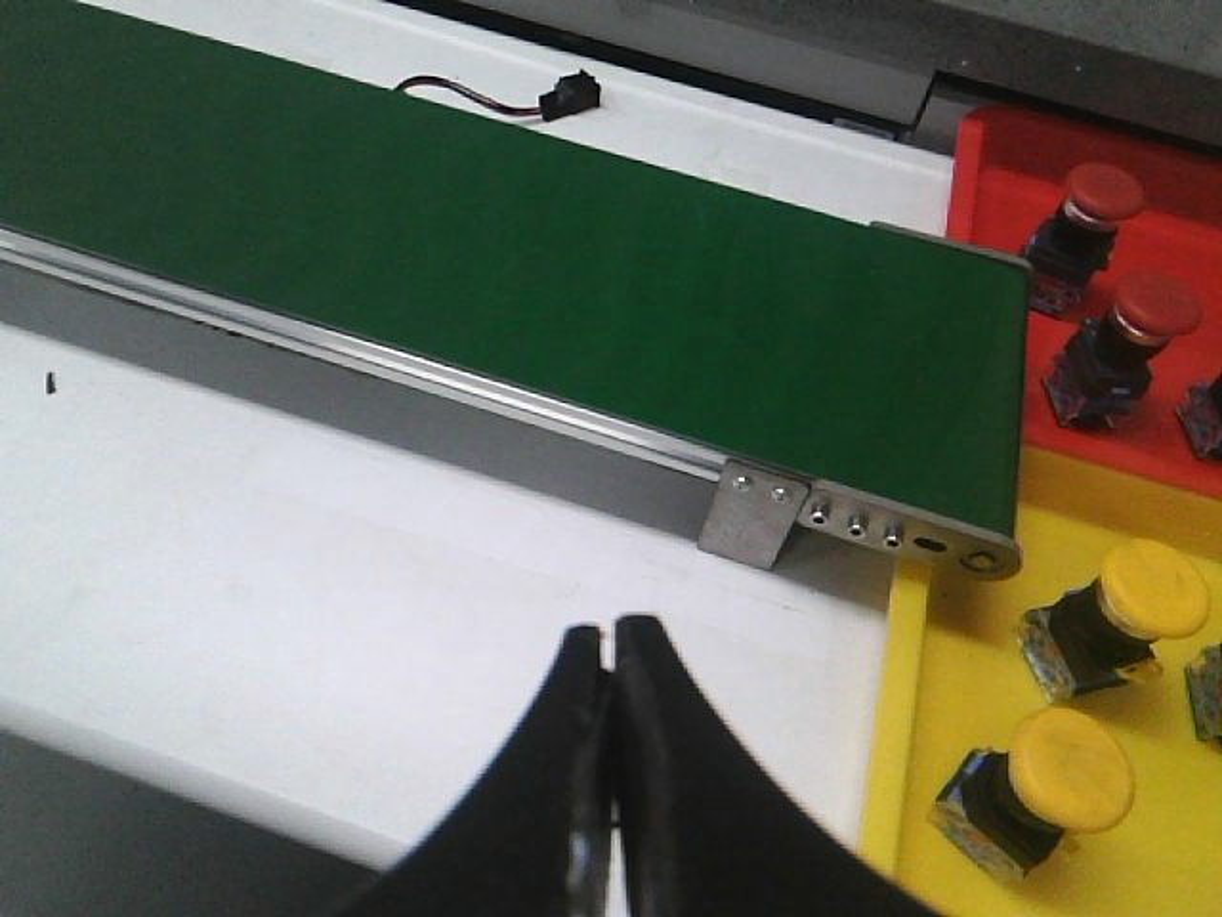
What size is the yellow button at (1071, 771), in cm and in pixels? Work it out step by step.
True size ≈ 3.6 cm
Opposite edges: (1048, 819), (1096, 722)
Size in pixels = √((1096 − 1048)² + (819 − 722)²) = 108 px
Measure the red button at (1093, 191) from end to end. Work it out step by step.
True size ≈ 3.6 cm
Opposite edges: (1066, 191), (1142, 191)
Size in pixels = 1142 − 1066 = 76 px
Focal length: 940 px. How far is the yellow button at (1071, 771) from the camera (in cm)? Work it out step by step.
Distance from the camera = focal length × true size ÷ size in pixels = 940 × 3.6 ÷ 108 = 31.3 cm
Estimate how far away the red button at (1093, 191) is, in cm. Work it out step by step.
Distance from the camera = focal length × true size ÷ size in pixels = 940 × 3.6 ÷ 76 = 44.5 cm
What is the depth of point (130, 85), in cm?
44.5
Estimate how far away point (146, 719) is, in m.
0.35
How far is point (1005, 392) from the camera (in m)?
0.39
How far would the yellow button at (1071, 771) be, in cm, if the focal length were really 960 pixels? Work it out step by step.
Distance from the camera = focal length × true size ÷ size in pixels = 960 × 3.6 ÷ 108 = 32.0 cm
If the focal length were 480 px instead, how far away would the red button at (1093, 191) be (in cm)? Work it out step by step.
Distance from the camera = focal length × true size ÷ size in pixels = 480 × 3.6 ÷ 76 = 22.7 cm
